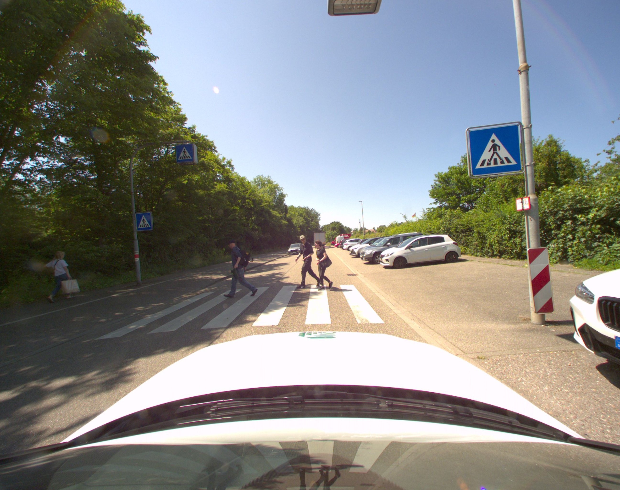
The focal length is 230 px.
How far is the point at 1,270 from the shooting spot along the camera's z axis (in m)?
8.50

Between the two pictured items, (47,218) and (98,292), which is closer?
(98,292)

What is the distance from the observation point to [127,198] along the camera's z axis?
11.5 meters

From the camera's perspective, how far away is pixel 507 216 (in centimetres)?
1014

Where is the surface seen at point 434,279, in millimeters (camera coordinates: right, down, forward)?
(4042, 1206, 7825)

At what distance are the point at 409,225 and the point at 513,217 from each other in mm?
12457

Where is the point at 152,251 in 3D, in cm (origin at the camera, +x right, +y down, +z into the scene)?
(-1050, 51, 1504)

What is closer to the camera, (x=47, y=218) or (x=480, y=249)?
(x=480, y=249)

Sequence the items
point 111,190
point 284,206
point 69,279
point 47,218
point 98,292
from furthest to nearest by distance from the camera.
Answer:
1. point 284,206
2. point 47,218
3. point 111,190
4. point 98,292
5. point 69,279

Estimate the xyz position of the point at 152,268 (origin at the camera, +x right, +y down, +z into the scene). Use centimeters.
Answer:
(-965, 147, 1387)

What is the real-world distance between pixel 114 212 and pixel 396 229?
2473 cm

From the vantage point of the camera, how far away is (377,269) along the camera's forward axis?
38.6ft

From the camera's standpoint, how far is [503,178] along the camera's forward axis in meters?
13.1

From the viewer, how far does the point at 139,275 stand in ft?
38.9

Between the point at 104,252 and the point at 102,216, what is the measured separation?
61.6 inches

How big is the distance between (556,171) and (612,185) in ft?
24.1

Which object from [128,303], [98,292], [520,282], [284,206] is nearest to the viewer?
[520,282]

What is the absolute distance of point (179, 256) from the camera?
1665 centimetres

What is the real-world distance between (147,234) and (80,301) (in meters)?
6.21

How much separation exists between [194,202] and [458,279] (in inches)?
764

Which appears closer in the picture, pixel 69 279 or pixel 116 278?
pixel 69 279

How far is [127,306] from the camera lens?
275 inches

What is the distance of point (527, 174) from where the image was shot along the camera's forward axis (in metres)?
12.4
